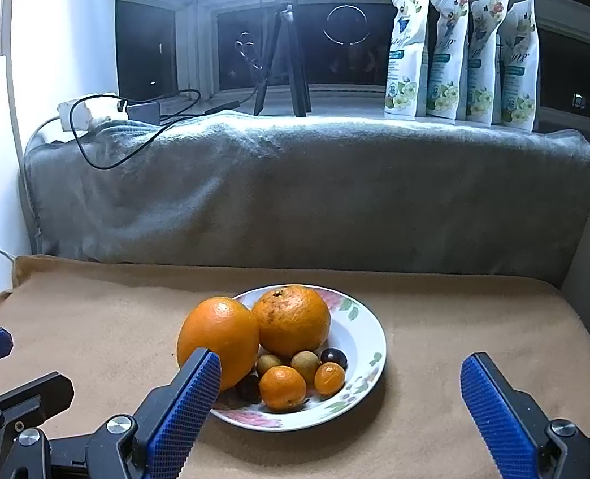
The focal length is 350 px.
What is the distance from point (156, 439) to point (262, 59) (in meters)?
0.467

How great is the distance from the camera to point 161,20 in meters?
0.880

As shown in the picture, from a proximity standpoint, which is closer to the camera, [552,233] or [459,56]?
[552,233]

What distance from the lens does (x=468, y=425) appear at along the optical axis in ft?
0.735

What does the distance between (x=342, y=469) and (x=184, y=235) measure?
1.019ft

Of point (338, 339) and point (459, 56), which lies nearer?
point (338, 339)

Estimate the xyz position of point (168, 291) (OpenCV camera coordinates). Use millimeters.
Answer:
(-164, 64, 427)

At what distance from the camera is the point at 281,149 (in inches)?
14.20

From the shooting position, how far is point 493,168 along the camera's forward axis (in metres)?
0.325

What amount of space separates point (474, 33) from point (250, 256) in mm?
472

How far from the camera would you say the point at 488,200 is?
1.121 feet

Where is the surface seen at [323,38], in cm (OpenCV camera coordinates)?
(7.4, -65.6, 99.5)

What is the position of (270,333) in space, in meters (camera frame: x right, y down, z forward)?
(-0.021, 0.080, 0.290)

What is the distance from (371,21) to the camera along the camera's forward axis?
92.9 centimetres

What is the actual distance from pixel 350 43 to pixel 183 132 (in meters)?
0.839

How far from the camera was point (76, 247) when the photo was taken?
0.485 meters

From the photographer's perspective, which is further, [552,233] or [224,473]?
[552,233]

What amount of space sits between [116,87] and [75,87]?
0.452ft

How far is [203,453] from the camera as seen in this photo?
0.226 m

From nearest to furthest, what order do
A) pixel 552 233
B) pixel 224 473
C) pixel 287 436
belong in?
pixel 224 473
pixel 287 436
pixel 552 233

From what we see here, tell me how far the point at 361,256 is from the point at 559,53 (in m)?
1.086

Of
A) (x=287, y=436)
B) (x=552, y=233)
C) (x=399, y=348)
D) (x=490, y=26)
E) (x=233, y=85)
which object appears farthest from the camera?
(x=233, y=85)

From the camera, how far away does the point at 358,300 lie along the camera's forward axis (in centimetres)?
37.5
